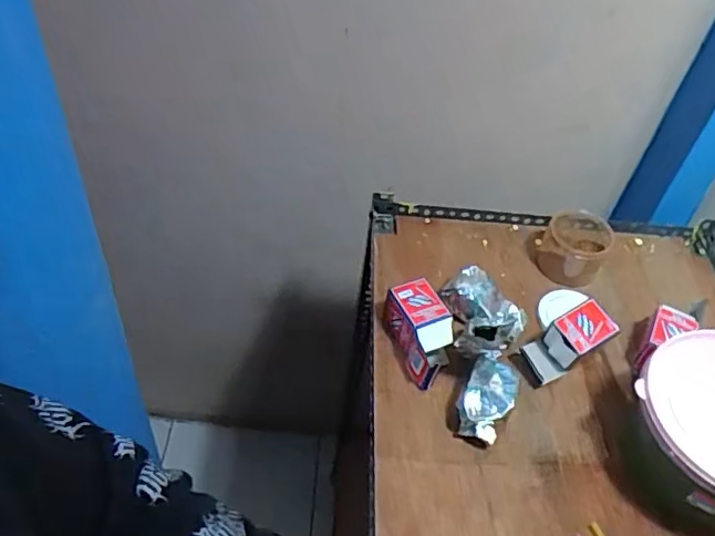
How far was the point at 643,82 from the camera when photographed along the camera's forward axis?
106.3 cm

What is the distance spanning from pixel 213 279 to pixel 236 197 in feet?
0.753

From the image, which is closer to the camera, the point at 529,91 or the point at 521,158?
the point at 529,91

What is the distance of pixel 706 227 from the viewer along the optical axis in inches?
36.83

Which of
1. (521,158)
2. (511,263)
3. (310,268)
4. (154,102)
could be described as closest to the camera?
(511,263)

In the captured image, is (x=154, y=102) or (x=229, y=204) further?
(x=229, y=204)

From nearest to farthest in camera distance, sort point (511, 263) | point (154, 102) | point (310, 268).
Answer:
point (511, 263) → point (154, 102) → point (310, 268)

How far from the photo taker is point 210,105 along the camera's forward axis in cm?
110.2

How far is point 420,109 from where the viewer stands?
1.113 metres

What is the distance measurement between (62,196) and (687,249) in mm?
850

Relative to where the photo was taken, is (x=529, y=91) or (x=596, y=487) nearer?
(x=596, y=487)

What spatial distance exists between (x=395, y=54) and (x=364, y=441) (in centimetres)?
96.6

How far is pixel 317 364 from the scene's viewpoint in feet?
5.018

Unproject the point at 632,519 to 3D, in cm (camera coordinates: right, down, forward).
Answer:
(28.4, 26.0, 65.2)

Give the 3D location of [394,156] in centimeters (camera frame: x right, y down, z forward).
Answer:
(7.1, -21.3, 121.0)

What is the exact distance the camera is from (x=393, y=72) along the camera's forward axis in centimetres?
103.6

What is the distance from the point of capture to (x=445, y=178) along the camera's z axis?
4.127 ft

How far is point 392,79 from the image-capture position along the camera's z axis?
1054 millimetres

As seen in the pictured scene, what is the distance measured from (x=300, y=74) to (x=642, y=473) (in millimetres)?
759

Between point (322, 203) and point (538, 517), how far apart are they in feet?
2.571

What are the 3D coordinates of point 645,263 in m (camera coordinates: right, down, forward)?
(0.416, -0.007, 0.911)

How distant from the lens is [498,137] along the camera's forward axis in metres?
1.179

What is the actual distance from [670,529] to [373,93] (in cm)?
76.9
